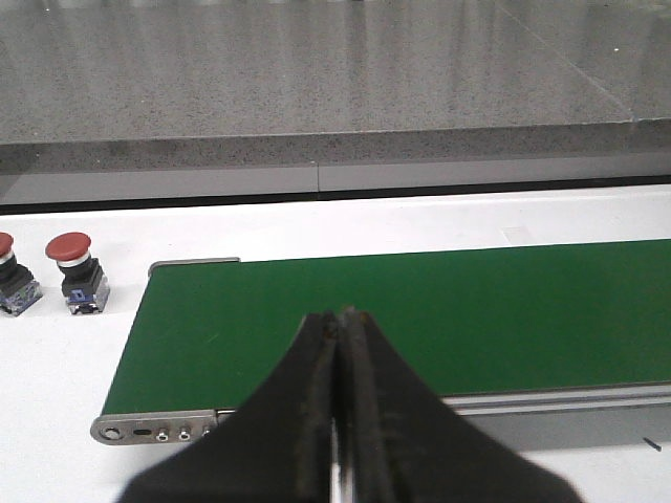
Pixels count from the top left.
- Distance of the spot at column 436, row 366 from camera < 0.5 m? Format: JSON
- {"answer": true}
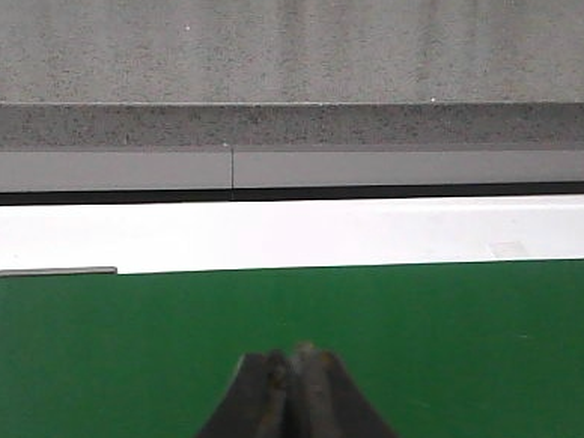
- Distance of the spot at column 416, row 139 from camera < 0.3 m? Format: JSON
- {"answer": false}
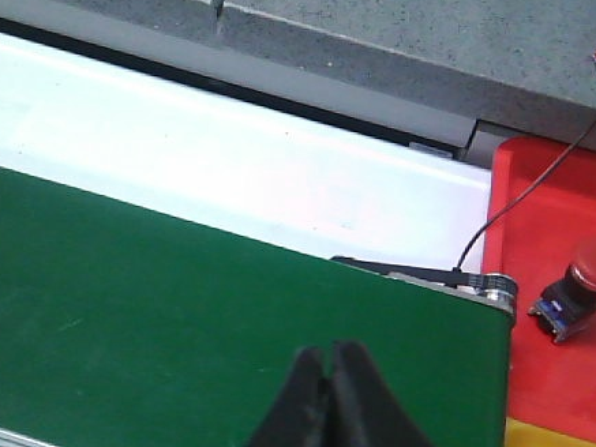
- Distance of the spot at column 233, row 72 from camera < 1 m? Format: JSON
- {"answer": true}
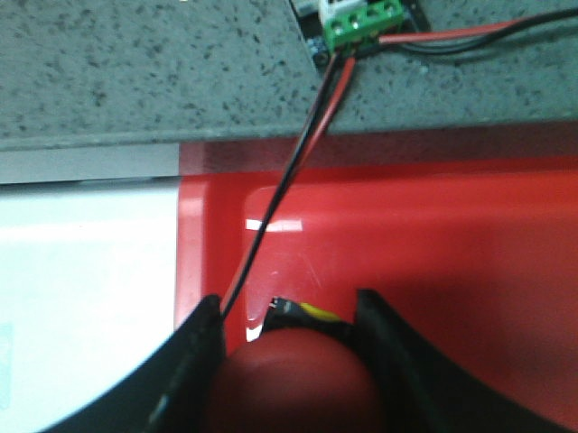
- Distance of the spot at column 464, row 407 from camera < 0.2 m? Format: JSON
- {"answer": true}
